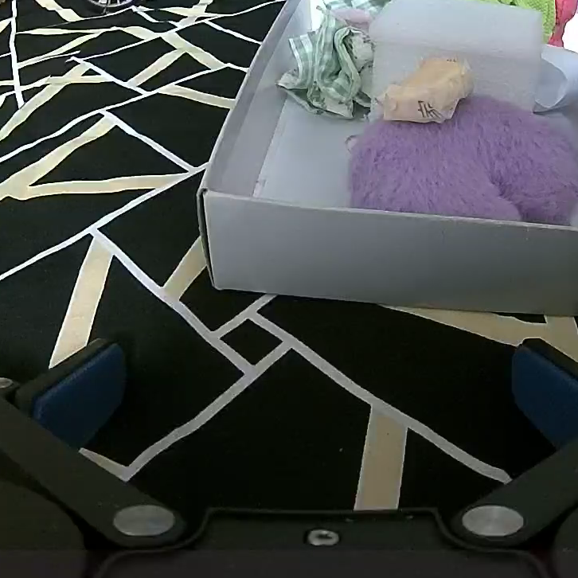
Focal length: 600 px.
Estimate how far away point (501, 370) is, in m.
0.155
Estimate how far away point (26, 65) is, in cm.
32.0
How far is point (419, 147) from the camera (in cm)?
17.4
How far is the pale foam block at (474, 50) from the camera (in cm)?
21.3
